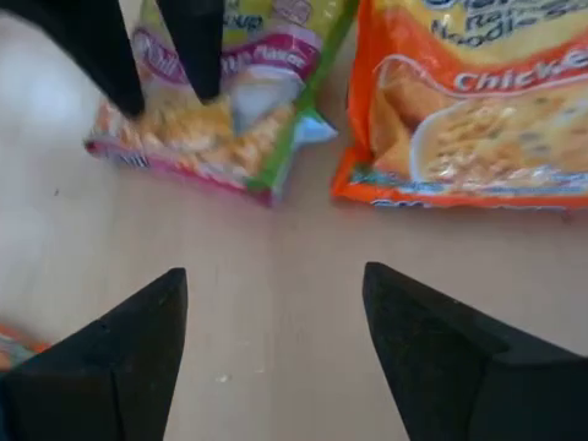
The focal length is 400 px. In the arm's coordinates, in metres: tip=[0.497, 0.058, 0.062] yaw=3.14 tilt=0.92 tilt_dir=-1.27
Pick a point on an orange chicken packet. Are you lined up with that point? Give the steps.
Orange chicken packet: at (494, 110)
Spot straight below the gripper: (319, 334)
Gap right in the image ≈ 0.074 m
Gap up in the image ≈ 0.062 m
Image right, in the arm's axes = (cos(yaw), sin(yaw)) = (cos(3.14), sin(3.14)) = (-1.000, 0.002)
Image up, in the arm's axes = (-sin(yaw), cos(yaw)) = (-0.002, -1.000)
Move = gap right * image right + gap up * image up = 0.074 * (-1.000, 0.002) + 0.062 * (-0.002, -1.000) = (-0.074, -0.062) m
Target = tip + move = (0.497, 0.058) + (-0.074, -0.062) = (0.423, -0.004) m
Distance to move = sqrt((-0.074)^2 + (-0.062)^2) = 0.097 m
Lined up (within 0.02 m)? 0.097 >= 0.02, so no
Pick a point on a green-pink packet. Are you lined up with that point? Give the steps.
Green-pink packet: at (157, 123)
Spot straight below the gripper: (319, 334)
Gap right in the image ≈ -0.064 m
Gap up in the image ≈ 0.102 m
Image right, in the arm's axes = (cos(yaw), sin(yaw)) = (cos(3.14), sin(3.14)) = (-1.000, 0.002)
Image up, in the arm's axes = (-sin(yaw), cos(yaw)) = (-0.002, -1.000)
Move = gap right * image right + gap up * image up = -0.064 * (-1.000, 0.002) + 0.102 * (-0.002, -1.000) = (0.064, -0.102) m
Target = tip + move = (0.497, 0.058) + (0.064, -0.102) = (0.561, -0.044) m
Distance to move = sqrt(0.064^2 + (-0.102)^2) = 0.120 m
Lined up (within 0.02 m)? 0.120 >= 0.02, so no
